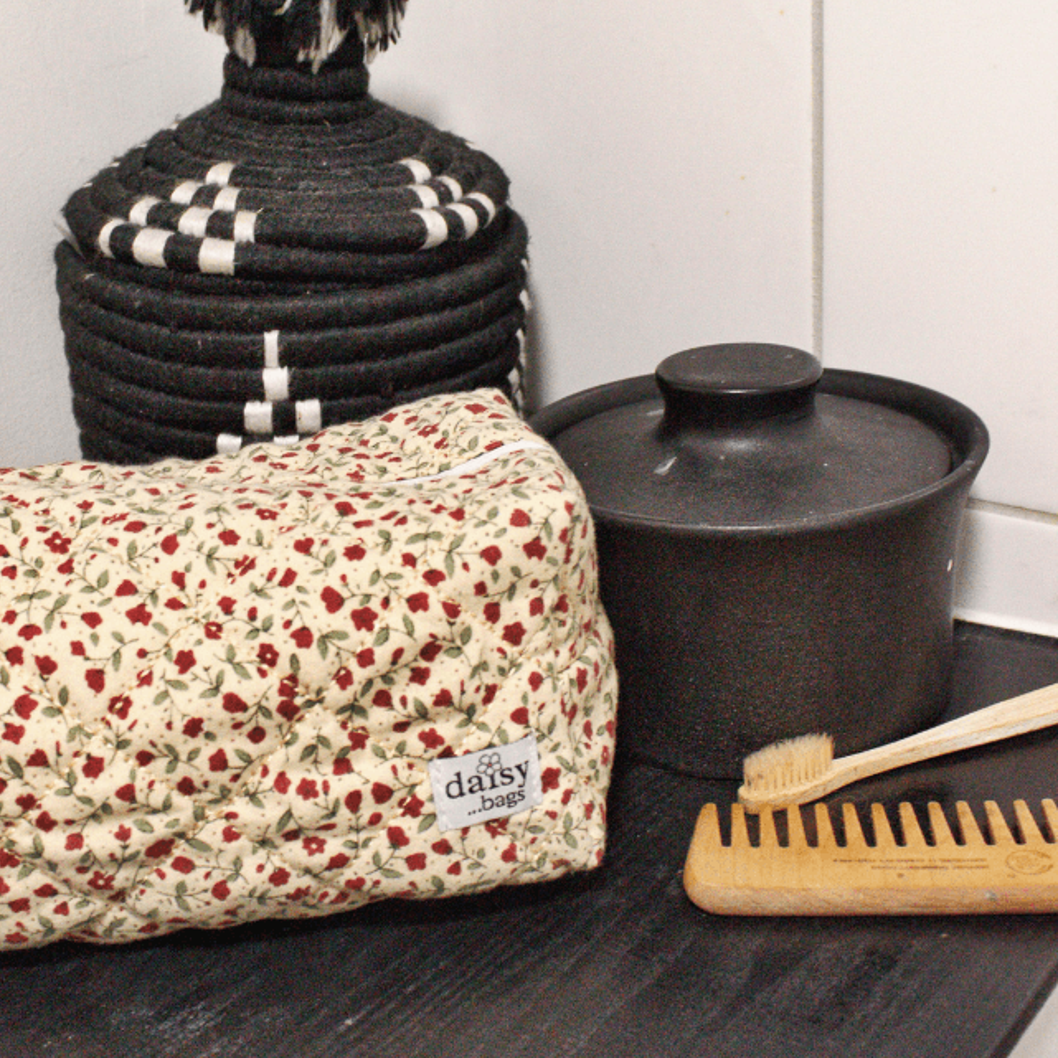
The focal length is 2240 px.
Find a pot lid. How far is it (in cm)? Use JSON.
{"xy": [756, 439], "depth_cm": 72.9}
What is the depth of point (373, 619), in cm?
65.0
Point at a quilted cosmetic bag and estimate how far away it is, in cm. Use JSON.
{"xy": [190, 682], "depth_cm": 64.5}
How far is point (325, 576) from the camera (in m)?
0.652
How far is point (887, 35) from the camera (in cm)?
78.4
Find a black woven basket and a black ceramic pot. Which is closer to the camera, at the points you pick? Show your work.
Black woven basket: at (289, 221), depth ≈ 77.0 cm
Black ceramic pot: at (773, 548), depth ≈ 69.4 cm
Comparison: 69.4 < 77.0
Answer: black ceramic pot
